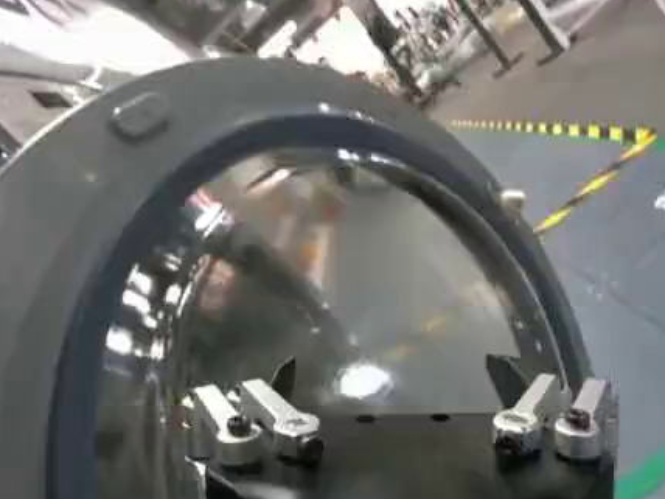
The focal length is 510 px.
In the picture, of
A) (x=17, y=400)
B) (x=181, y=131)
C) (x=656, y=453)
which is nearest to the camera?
(x=17, y=400)

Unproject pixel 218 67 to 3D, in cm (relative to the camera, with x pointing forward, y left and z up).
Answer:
(35.7, 7.7, 12.4)

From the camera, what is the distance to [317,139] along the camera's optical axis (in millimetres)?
384

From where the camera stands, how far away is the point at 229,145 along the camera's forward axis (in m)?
0.34

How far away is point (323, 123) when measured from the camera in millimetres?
382

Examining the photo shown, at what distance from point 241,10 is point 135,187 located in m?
7.93

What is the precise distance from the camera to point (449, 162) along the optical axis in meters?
0.44

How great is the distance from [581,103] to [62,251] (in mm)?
2635

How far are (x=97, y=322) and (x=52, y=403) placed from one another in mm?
42

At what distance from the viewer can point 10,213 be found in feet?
0.86

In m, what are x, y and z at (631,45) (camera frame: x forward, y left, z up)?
(2.527, -1.549, 1.055)

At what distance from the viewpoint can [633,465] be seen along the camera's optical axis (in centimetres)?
79.0

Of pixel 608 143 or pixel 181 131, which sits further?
pixel 608 143

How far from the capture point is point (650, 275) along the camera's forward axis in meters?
1.10

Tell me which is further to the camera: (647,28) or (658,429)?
(647,28)

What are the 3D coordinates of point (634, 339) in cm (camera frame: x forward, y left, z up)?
(99.1, -61.4, -18.3)

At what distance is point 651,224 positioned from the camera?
1243 mm

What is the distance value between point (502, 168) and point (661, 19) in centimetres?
111.5

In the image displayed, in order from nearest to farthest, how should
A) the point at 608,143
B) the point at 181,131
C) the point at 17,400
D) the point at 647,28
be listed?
1. the point at 17,400
2. the point at 181,131
3. the point at 608,143
4. the point at 647,28

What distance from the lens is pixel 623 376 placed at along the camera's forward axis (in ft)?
3.10

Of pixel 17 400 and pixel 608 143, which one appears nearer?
pixel 17 400

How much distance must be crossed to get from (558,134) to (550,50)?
6.911 ft

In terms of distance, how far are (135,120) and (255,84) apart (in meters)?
0.09
